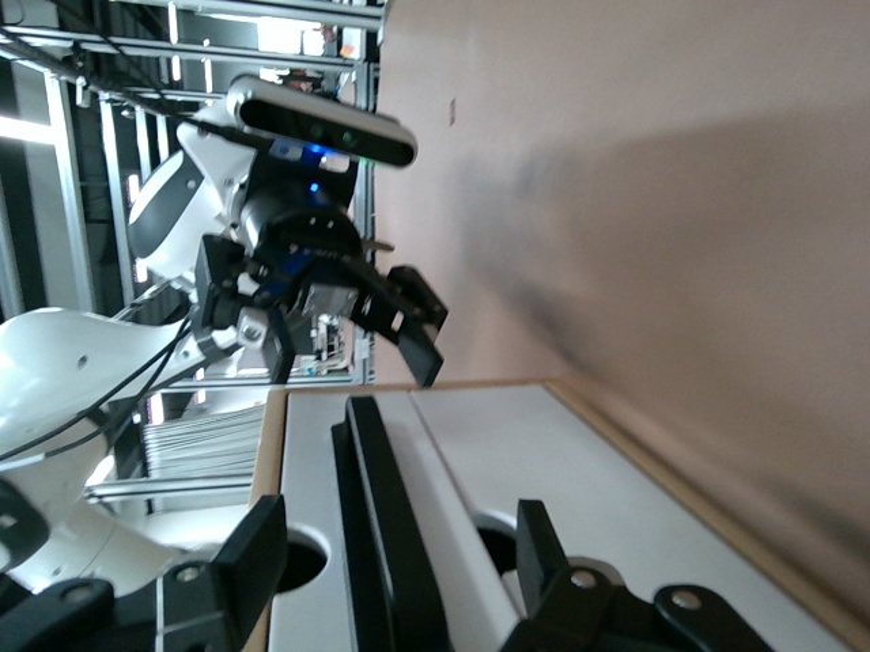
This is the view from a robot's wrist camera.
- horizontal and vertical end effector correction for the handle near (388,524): 0.005 m left; 0.002 m down
